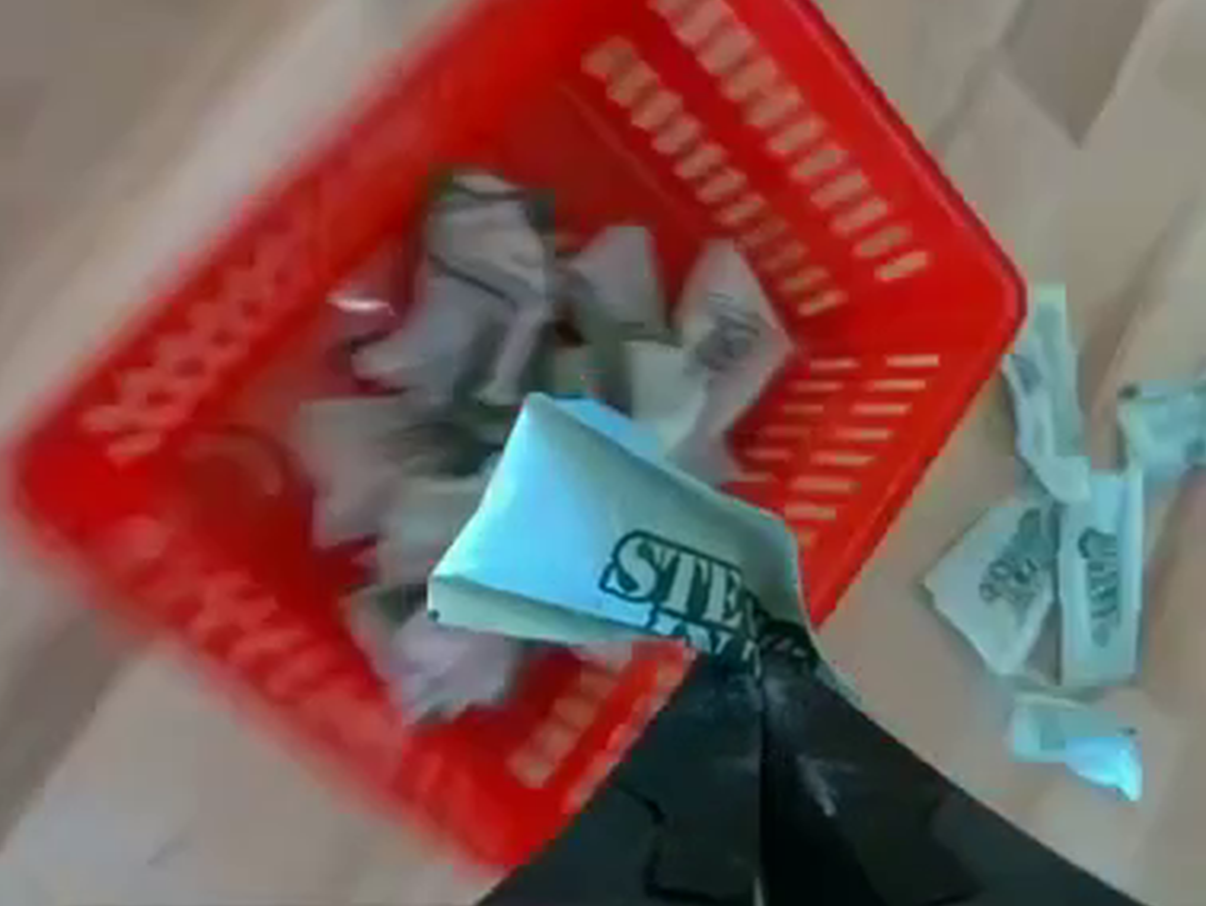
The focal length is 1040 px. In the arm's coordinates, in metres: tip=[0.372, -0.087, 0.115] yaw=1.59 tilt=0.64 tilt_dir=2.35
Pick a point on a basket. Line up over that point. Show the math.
Basket: at (473, 326)
Where the gripper would land: (475, 667)
Offset right in the image ≈ -0.003 m
Offset up in the image ≈ 0.065 m
Image right, in the arm's axes = (cos(yaw), sin(yaw)) = (cos(1.59), sin(1.59)) = (-0.019, 1.000)
Image up, in the arm's axes = (-sin(yaw), cos(yaw)) = (-1.000, -0.019)
Move = offset right × image right + offset up × image up = -0.003 × (-0.019, 1.000) + 0.065 × (-1.000, -0.019) = (-0.065, -0.004) m
New position = tip + move = (0.372, -0.087) + (-0.065, -0.004) = (0.307, -0.091) m
Distance to move = √((-0.065)² + (-0.004)²) = 0.065 m
Lined up to begin with (within 0.02 m)? 0.065 ≥ 0.02, so no
